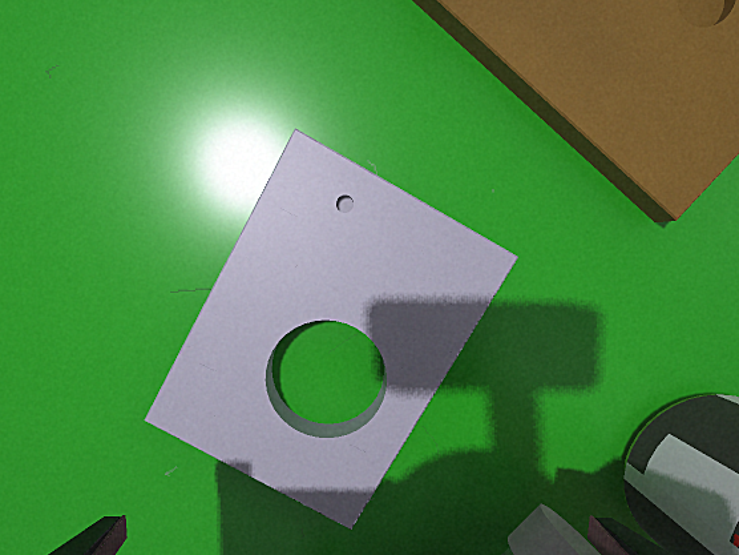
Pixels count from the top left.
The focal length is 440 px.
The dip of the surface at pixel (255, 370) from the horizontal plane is 0°.
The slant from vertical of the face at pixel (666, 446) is 0°.
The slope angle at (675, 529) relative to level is 90°.
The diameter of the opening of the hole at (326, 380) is 4 cm.
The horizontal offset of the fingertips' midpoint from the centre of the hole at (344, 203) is 8 cm.
